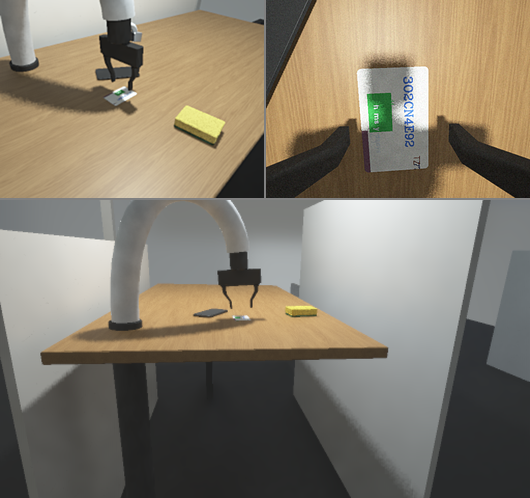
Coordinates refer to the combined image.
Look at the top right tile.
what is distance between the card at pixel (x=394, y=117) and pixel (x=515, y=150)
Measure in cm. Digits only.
11.0

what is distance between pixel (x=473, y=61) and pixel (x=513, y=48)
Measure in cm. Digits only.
3.2

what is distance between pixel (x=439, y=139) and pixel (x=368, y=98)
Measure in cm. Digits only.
6.8

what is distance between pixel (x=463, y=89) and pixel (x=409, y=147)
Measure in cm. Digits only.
6.4

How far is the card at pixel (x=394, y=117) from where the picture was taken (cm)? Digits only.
15.3

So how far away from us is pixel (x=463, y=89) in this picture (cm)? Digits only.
15.3

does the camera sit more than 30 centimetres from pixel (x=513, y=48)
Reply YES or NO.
NO

